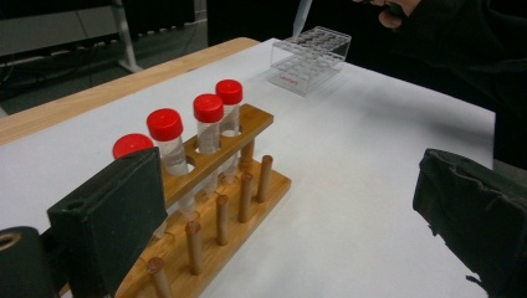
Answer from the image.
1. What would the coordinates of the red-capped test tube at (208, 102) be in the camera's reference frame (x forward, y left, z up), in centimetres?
(18.4, 3.8, 3.2)
